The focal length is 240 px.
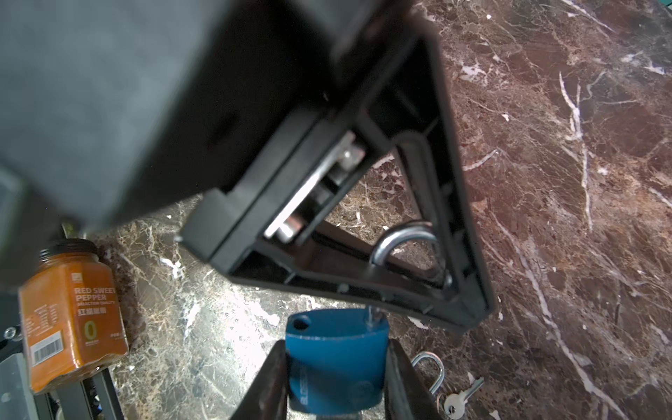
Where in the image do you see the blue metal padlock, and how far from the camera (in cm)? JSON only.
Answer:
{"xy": [334, 359], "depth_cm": 7.9}

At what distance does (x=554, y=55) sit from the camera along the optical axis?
27.1 cm

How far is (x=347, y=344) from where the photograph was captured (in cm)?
7.9

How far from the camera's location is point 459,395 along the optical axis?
7.41 inches

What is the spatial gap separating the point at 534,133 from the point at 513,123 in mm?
23

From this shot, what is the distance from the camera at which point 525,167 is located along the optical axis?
23.7 centimetres

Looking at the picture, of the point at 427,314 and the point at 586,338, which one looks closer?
the point at 427,314

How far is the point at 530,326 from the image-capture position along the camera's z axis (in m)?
0.200

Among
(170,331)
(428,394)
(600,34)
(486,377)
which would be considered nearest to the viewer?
(428,394)

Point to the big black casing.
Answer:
(146,90)

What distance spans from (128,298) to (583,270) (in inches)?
16.50

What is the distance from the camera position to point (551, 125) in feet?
0.813

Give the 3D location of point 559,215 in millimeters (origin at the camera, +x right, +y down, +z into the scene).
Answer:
(215, -2, 223)

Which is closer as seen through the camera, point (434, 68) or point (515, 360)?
point (434, 68)

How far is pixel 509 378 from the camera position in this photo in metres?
0.191

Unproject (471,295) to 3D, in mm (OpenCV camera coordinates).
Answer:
(43, 23, 73)

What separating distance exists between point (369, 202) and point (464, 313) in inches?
6.52

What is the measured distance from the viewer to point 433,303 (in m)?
0.073

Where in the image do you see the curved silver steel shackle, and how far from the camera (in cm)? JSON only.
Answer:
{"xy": [397, 240], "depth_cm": 7.8}

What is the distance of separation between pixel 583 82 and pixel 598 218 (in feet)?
0.484
